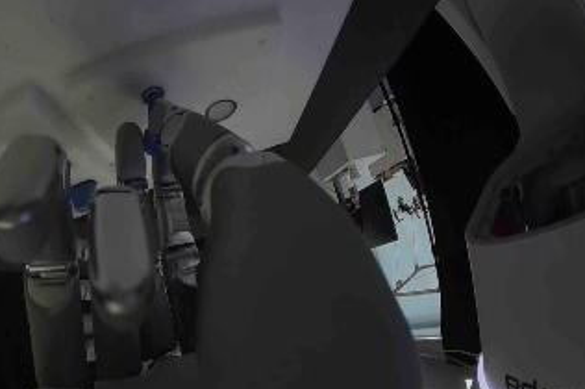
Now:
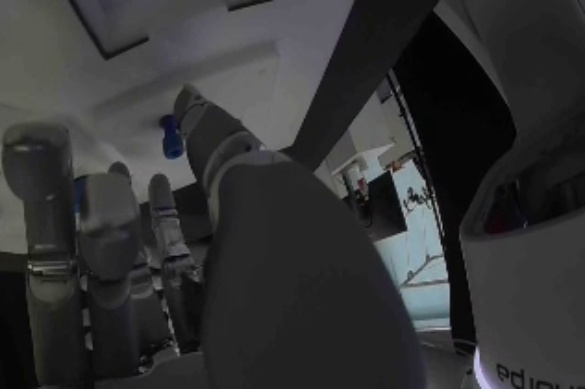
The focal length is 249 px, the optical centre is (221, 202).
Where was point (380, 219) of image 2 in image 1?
[371, 227]
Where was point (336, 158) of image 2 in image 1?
[327, 165]
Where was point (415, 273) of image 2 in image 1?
[404, 282]
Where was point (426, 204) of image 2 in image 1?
[416, 214]
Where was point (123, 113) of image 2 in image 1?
[100, 81]
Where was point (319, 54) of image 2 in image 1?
[324, 32]
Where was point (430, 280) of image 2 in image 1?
[420, 289]
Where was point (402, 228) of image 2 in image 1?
[393, 237]
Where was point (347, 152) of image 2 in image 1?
[338, 160]
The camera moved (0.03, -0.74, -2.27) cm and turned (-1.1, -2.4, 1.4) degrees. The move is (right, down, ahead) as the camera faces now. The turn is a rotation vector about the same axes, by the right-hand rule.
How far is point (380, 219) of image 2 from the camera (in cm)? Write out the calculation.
Match in image 1: (371, 227)
Lens distortion: too large to triangulate
Depth by eye ≈ 143.7 cm
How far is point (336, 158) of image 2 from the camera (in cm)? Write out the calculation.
Match in image 1: (327, 165)
Lens distortion: too large to triangulate
Depth by eye ≈ 146.6 cm
